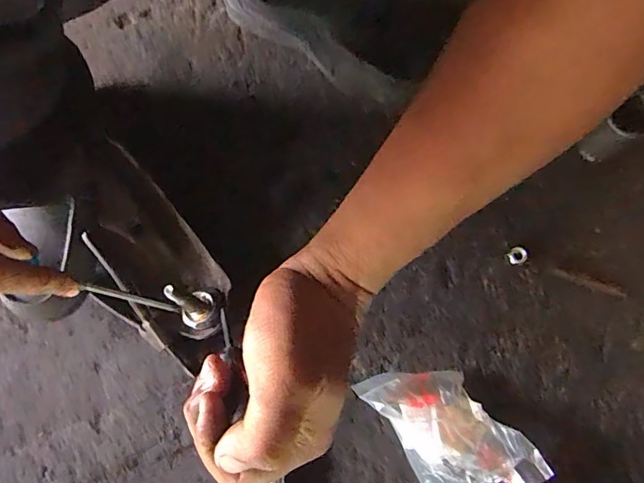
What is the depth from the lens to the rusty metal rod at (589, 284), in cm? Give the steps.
Edge pixels: (551, 269), (627, 296)
Actual size across the line of sight ≈ 8.4 cm
Apparent size = √((627 - 551)² + (296 - 269)²) = 81 px
Focal length ≈ 470 px
Distance = focal length · actual size / apparent size = 470 · 8.4 / 81 = 48.7 cm
